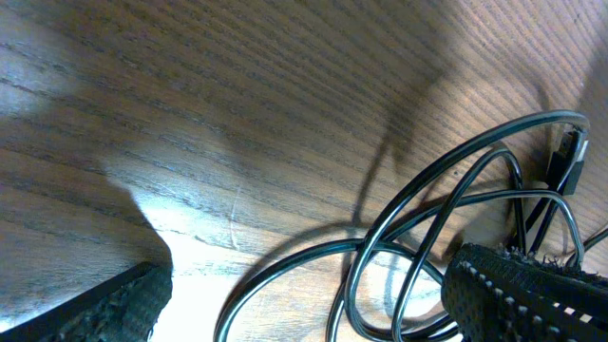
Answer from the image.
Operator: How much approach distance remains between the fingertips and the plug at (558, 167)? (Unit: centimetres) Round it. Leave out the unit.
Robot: 8
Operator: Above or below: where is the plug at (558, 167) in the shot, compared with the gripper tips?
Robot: above
